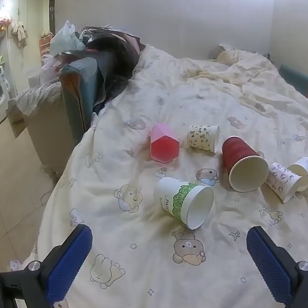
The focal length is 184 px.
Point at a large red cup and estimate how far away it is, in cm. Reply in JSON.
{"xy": [243, 168], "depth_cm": 33.4}
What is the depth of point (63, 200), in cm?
28.5
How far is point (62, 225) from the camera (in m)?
0.244
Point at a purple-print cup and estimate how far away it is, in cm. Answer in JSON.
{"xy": [281, 181], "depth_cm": 32.4}
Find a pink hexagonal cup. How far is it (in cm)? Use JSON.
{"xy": [164, 145], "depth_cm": 38.5}
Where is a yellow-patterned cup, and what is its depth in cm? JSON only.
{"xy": [204, 138], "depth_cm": 41.5}
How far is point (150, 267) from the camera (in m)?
0.231
